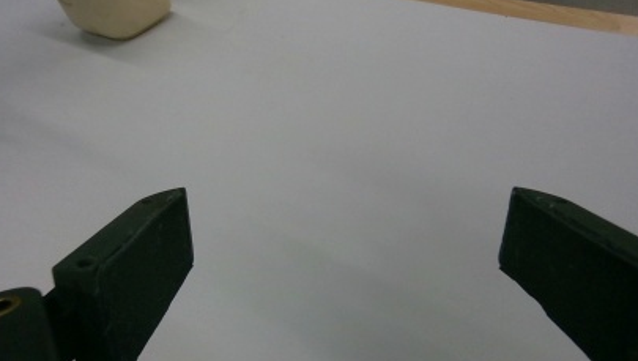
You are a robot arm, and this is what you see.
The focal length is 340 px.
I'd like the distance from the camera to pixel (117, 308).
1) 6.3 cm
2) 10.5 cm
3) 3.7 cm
1
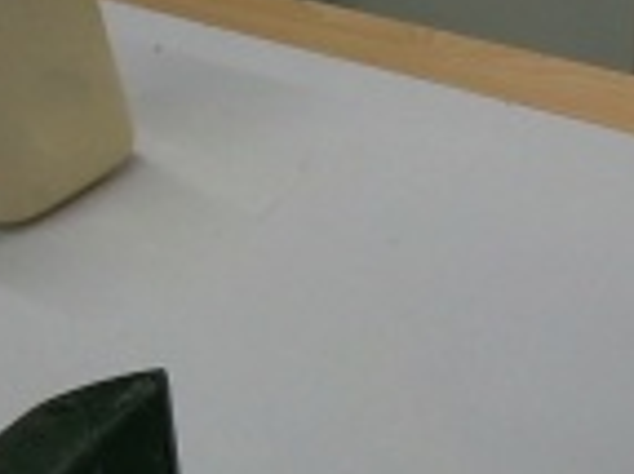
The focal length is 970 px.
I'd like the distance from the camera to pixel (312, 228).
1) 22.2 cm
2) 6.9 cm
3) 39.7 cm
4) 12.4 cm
3
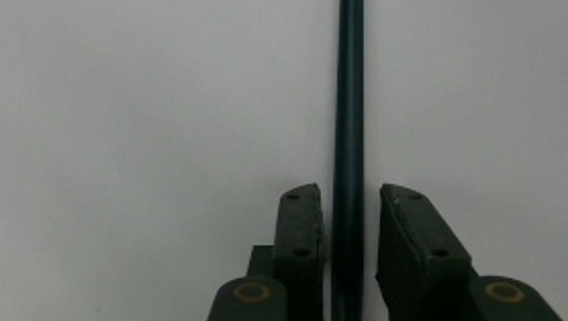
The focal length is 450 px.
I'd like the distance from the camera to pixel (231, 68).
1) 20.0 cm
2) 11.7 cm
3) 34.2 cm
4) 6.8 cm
2
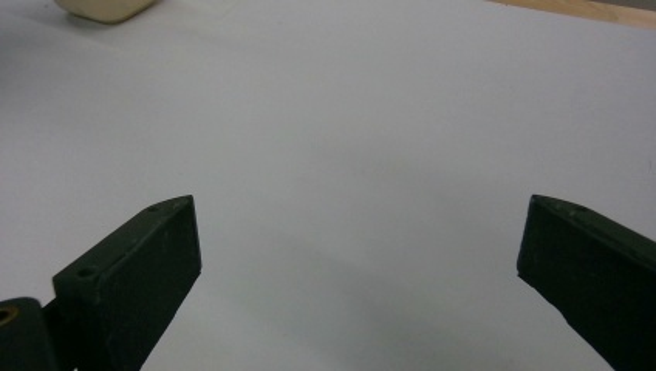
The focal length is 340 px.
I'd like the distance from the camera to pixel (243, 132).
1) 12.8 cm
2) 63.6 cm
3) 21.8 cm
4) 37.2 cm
3
